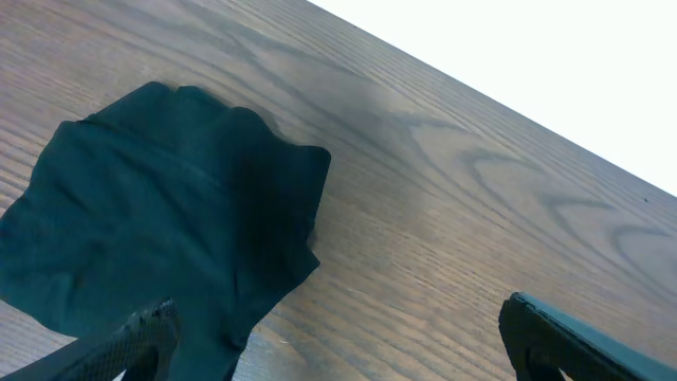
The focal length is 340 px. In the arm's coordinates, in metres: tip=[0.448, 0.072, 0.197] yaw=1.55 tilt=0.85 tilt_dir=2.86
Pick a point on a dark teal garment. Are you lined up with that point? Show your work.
Dark teal garment: at (163, 211)
Going straight down, the gripper lands at: (267, 317)
Error right in the picture ≈ -0.082 m
Error up in the picture ≈ 0.068 m
Picture right, in the arm's axes = (cos(yaw), sin(yaw)) = (cos(1.55), sin(1.55)) = (0.021, 1.000)
Picture up, in the arm's axes = (-sin(yaw), cos(yaw)) = (-1.000, 0.021)
Move = error right × picture right + error up × picture up = -0.082 × (0.021, 1.000) + 0.068 × (-1.000, 0.021) = (-0.070, -0.081) m
Target = tip + move = (0.448, 0.072) + (-0.070, -0.081) = (0.378, -0.009) m
Length of the move = √((-0.070)² + (-0.081)²) = 0.107 m
Lined up (within 0.02 m)? 0.107 ≥ 0.02, so no
